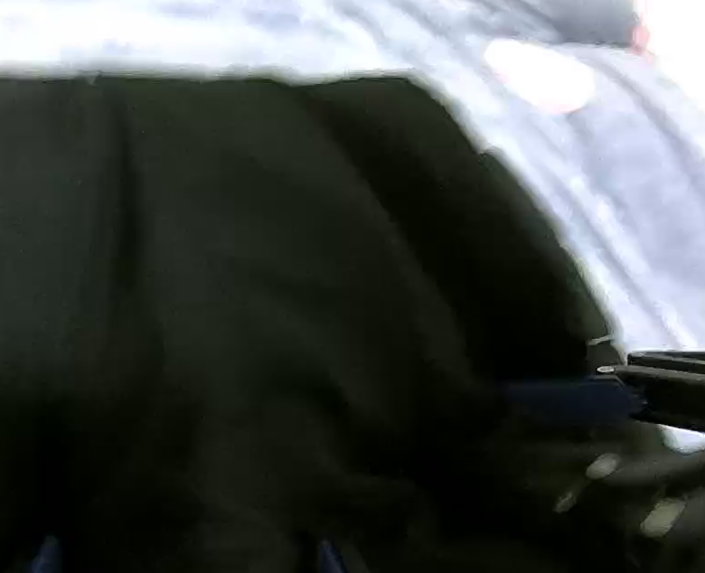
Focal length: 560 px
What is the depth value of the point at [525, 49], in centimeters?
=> 63.7 cm
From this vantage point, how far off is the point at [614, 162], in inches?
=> 22.6 in
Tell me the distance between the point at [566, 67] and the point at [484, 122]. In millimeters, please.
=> 218 mm
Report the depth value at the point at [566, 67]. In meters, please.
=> 0.631 m
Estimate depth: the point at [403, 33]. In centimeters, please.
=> 54.8 cm
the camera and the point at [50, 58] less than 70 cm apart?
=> yes
